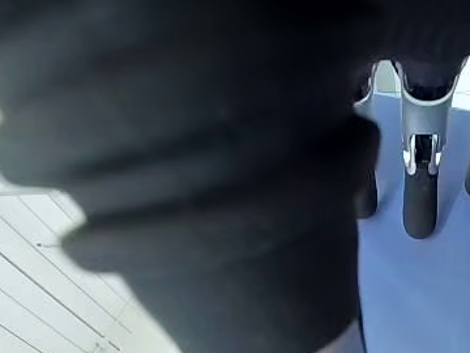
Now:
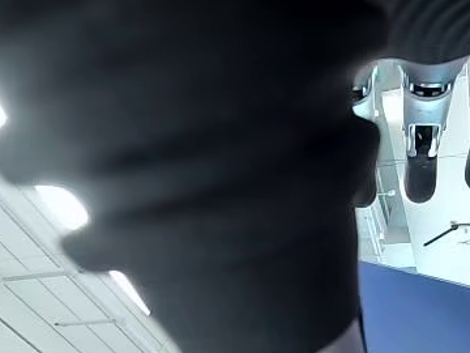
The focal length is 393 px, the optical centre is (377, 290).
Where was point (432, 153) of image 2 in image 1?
moved
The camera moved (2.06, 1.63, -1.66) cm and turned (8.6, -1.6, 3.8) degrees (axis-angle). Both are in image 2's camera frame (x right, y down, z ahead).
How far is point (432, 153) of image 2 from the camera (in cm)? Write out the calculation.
Match in image 1: it moved, so can't triangulate
Depth ≈ 18.4 cm
